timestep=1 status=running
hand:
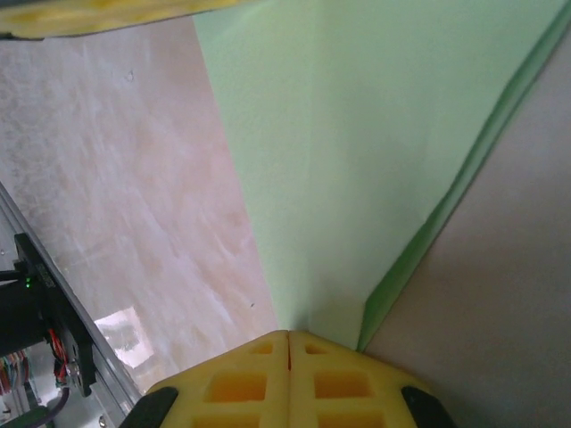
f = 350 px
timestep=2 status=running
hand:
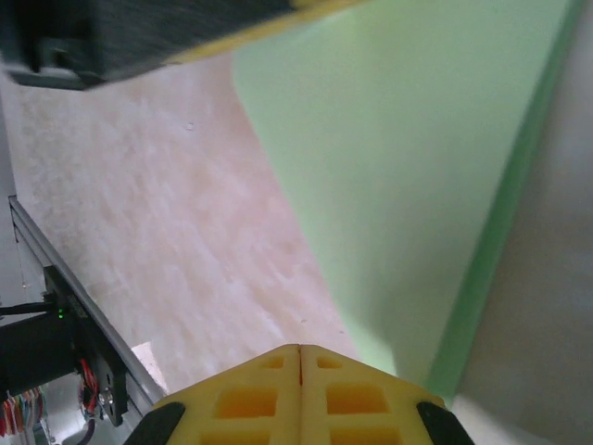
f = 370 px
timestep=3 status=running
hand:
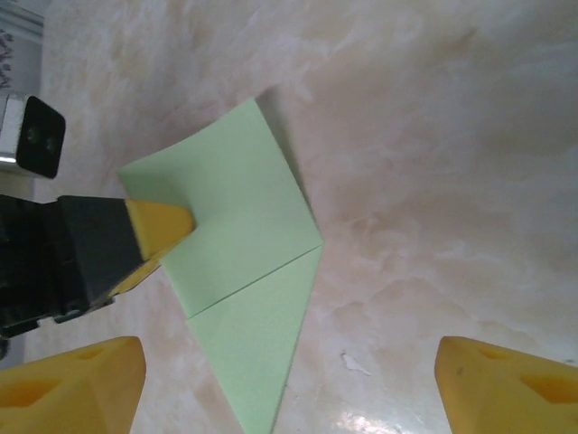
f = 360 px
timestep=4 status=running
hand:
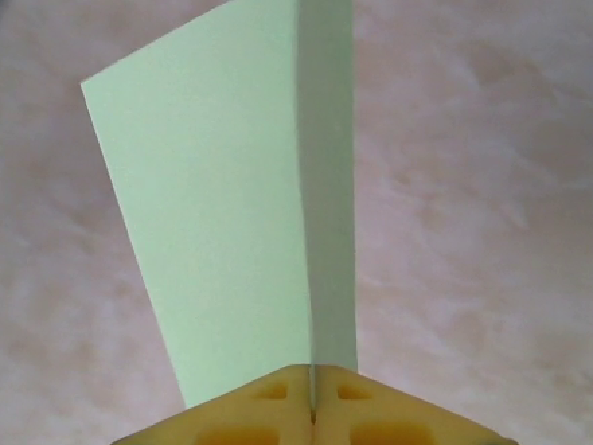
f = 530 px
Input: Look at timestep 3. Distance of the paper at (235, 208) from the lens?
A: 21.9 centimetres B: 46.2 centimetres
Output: A: 21.9 centimetres
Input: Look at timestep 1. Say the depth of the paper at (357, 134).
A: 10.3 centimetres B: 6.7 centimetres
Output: B: 6.7 centimetres
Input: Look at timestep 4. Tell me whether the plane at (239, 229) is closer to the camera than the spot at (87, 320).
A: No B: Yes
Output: B: Yes
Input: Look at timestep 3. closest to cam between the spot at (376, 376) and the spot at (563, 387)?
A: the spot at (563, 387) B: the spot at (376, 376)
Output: A: the spot at (563, 387)
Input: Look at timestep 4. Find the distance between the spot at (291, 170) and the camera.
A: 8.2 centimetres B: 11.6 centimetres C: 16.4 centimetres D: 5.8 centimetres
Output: B: 11.6 centimetres
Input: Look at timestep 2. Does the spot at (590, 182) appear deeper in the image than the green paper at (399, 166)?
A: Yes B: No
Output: B: No
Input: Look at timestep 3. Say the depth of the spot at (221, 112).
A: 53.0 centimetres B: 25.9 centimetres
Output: B: 25.9 centimetres
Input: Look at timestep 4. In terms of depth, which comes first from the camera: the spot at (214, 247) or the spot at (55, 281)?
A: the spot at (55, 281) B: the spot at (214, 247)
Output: B: the spot at (214, 247)
